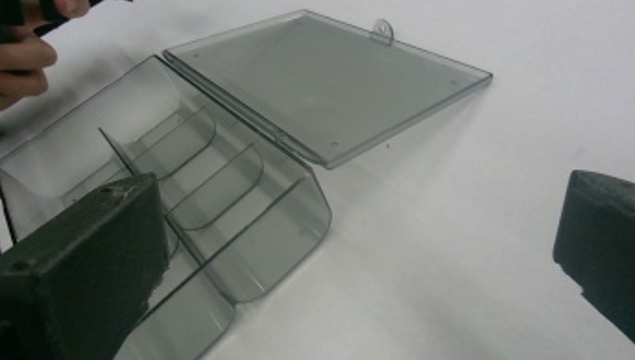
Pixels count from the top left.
Estimate how far from the lens the point at x=438, y=95 is. (in inches) Format: JSON
Answer: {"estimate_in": 9.3}
Which one's nearer, the point at x=316, y=23 or the point at x=562, y=318? Format: JSON
Answer: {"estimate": "point at x=562, y=318"}
depth from camera for the point at x=185, y=331
(in inches) Format: JSON
Answer: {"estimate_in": 6.4}
What's the camera's distance to the point at x=567, y=222? (in inches) Format: JSON
Answer: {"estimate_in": 3.1}
From the camera, how far is the point at x=152, y=167? (in inches) Format: JSON
Answer: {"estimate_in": 10.7}
how far between the point at x=316, y=23 and the point at x=185, y=331
(in inches) Format: JSON
Answer: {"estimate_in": 10.2}
